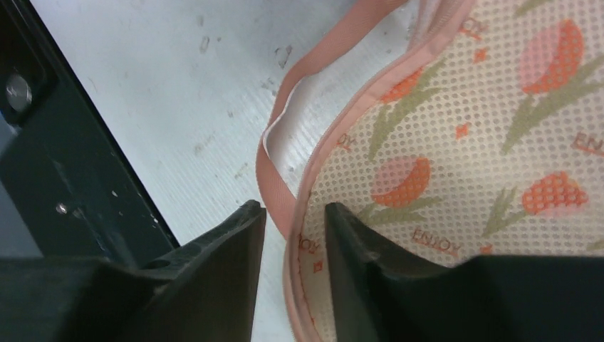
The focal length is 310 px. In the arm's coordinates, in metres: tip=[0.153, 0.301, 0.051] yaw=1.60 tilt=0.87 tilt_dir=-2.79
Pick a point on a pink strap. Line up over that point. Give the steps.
Pink strap: at (340, 37)
Where the gripper would land: (299, 205)
Gap right in the picture ≈ 0.013 m
Gap up in the picture ≈ 0.094 m
Picture right, in the arm's axes = (cos(yaw), sin(yaw)) = (cos(1.60), sin(1.60)) = (-0.029, 1.000)
Picture up, in the arm's axes = (-sin(yaw), cos(yaw)) = (-1.000, -0.029)
Move = gap right · picture right + gap up · picture up = 0.013 · (-0.029, 1.000) + 0.094 · (-1.000, -0.029) = (-0.094, 0.010) m
New position = tip + move = (0.153, 0.301) + (-0.094, 0.010) = (0.059, 0.311) m
Distance to move = √((-0.094)² + 0.010²) = 0.095 m
Lined up already (within 0.02 m)? 0.095 ≥ 0.02, so no
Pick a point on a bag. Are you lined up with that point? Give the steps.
Bag: at (458, 154)
Where the gripper would land: (299, 205)
Gap right in the picture ≈ 0.072 m
Gap up in the picture ≈ 0.027 m
Picture right, in the arm's axes = (cos(yaw), sin(yaw)) = (cos(1.60), sin(1.60)) = (-0.029, 1.000)
Picture up, in the arm's axes = (-sin(yaw), cos(yaw)) = (-1.000, -0.029)
Move = gap right · picture right + gap up · picture up = 0.072 · (-0.029, 1.000) + 0.027 · (-1.000, -0.029) = (-0.029, 0.071) m
New position = tip + move = (0.153, 0.301) + (-0.029, 0.071) = (0.124, 0.372) m
Distance to move = √((-0.029)² + 0.071²) = 0.077 m
Lined up (within 0.02 m)? 0.077 ≥ 0.02, so no
